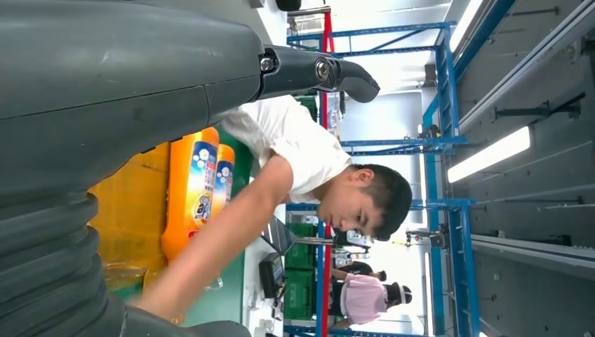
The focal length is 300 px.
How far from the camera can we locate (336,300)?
2303 millimetres

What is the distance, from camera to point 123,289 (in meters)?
0.40

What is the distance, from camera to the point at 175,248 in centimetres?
46.0
